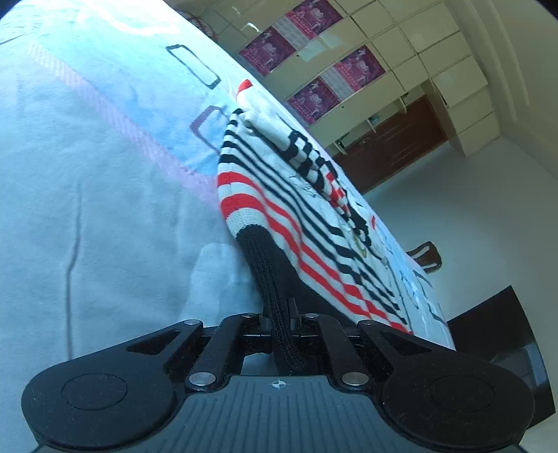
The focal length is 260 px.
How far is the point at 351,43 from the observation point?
2.08m

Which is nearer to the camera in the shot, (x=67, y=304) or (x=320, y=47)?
(x=67, y=304)

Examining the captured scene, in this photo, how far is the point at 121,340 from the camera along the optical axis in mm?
95

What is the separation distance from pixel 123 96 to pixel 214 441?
0.24m

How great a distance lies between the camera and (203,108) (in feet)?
0.90

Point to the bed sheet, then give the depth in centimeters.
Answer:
(87, 157), 11.7 centimeters

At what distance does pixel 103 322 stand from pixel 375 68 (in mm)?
3081

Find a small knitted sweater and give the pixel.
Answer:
(279, 195)

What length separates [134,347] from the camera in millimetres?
71

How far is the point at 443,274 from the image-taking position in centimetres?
243.1

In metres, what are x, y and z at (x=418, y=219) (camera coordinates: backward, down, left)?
(-3.061, -0.291, -1.788)

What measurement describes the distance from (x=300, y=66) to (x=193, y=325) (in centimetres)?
290.9

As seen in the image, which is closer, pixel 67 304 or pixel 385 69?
pixel 67 304

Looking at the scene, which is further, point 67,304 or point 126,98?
point 126,98

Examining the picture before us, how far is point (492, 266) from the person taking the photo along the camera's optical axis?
2.03m

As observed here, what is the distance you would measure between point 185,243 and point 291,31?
9.324 feet

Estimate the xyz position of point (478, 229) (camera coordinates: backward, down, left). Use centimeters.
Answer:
(-233.6, -14.0, -223.5)

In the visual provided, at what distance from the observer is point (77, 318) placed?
0.08 m

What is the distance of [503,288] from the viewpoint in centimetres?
182.8
